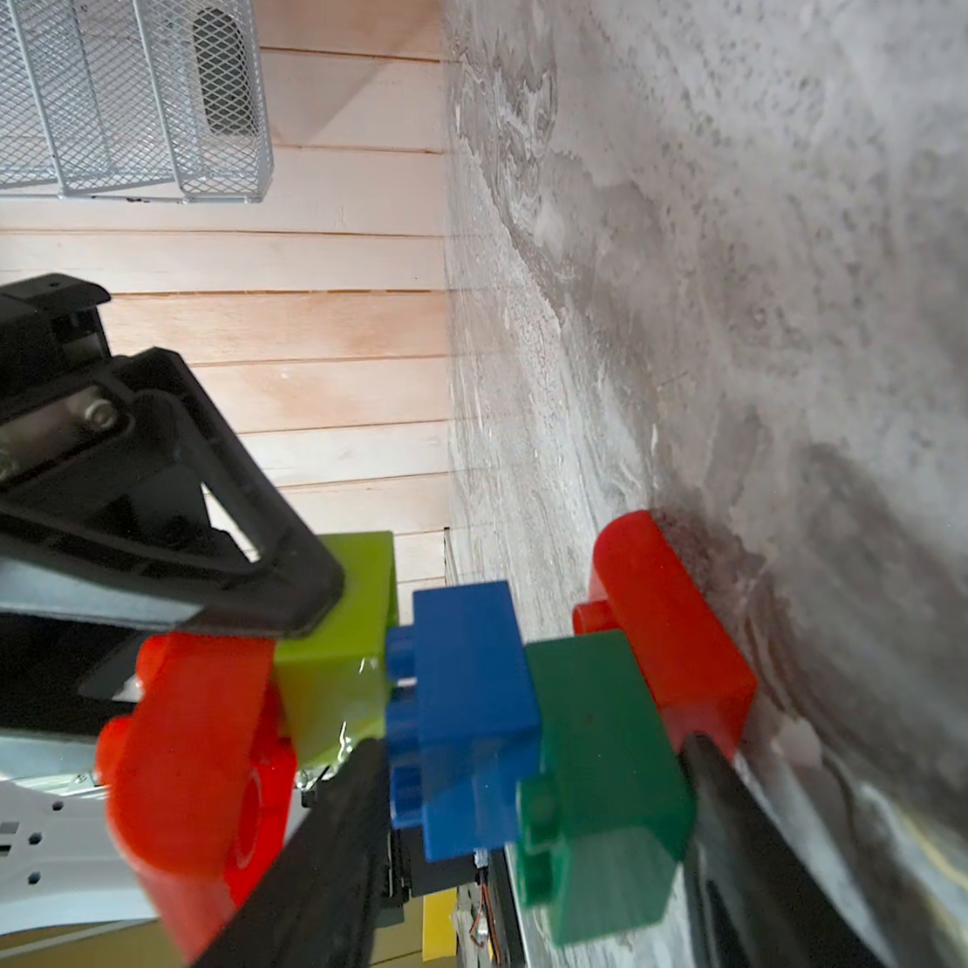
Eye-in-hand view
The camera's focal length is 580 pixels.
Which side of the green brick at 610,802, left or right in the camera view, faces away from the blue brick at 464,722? Right
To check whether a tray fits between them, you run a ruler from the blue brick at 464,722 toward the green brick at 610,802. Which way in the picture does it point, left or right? Right
